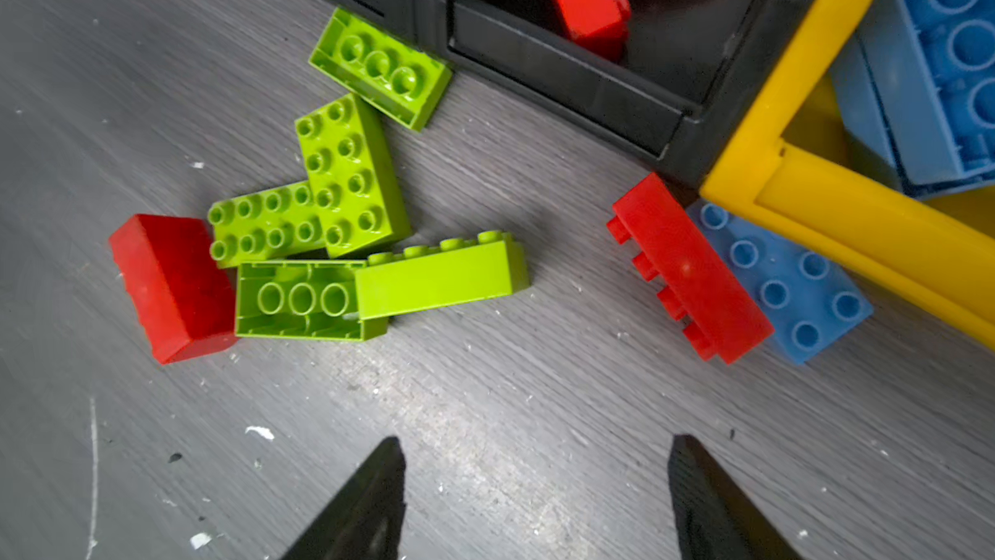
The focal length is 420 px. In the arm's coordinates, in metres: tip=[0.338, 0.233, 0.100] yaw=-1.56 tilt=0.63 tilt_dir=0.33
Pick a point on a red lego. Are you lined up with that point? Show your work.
Red lego: at (173, 287)
Spot straight below the gripper: (582, 372)
Error right in the image ≈ -0.179 m
Error up in the image ≈ 0.034 m
Image right, in the arm's axes = (cos(yaw), sin(yaw)) = (cos(-1.56), sin(-1.56)) = (0.011, -1.000)
Image up, in the arm's axes = (-sin(yaw), cos(yaw)) = (1.000, 0.011)
Move = error right × image right + error up × image up = -0.179 × (0.011, -1.000) + 0.034 × (1.000, 0.011) = (0.032, 0.179) m
Goal = tip + move = (0.338, 0.233) + (0.032, 0.179) = (0.370, 0.412) m
Distance to move = √(0.032² + 0.179²) = 0.182 m
Lined up (within 0.02 m)? 0.182 ≥ 0.02, so no
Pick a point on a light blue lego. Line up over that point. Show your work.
Light blue lego: at (795, 295)
Spot straight below the gripper: (582, 372)
Error right in the image ≈ 0.077 m
Error up in the image ≈ 0.031 m
Image right, in the arm's axes = (cos(yaw), sin(yaw)) = (cos(-1.56), sin(-1.56)) = (0.011, -1.000)
Image up, in the arm's axes = (-sin(yaw), cos(yaw)) = (1.000, 0.011)
Move = error right × image right + error up × image up = 0.077 × (0.011, -1.000) + 0.031 × (1.000, 0.011) = (0.032, -0.077) m
Goal = tip + move = (0.338, 0.233) + (0.032, -0.077) = (0.370, 0.156) m
Distance to move = √(0.032² + (-0.077)²) = 0.083 m
Lined up already (within 0.02 m)? 0.083 ≥ 0.02, so no
